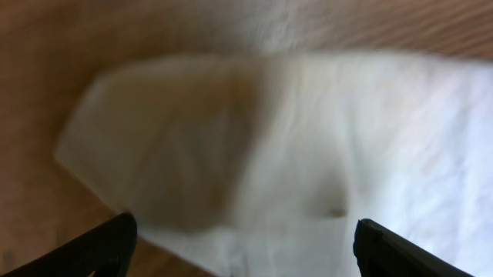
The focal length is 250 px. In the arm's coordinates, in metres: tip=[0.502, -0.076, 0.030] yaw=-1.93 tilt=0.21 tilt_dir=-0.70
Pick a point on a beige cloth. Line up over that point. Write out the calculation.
Beige cloth: at (245, 147)
Going straight down, the gripper lands at: (241, 191)
Offset right in the picture ≈ 0.002 m
Offset up in the picture ≈ 0.022 m
Picture right, in the arm's axes = (cos(yaw), sin(yaw)) = (cos(-1.93), sin(-1.93)) = (-0.352, -0.936)
Picture up, in the arm's axes = (-sin(yaw), cos(yaw)) = (0.936, -0.352)
Move = offset right × picture right + offset up × picture up = 0.002 × (-0.352, -0.936) + 0.022 × (0.936, -0.352) = (0.020, -0.010) m
Target = tip + move = (0.502, -0.076) + (0.020, -0.010) = (0.522, -0.086) m
Length of the move = √(0.020² + (-0.010)²) = 0.022 m
Already lined up (within 0.02 m)? 0.022 ≥ 0.02, so no
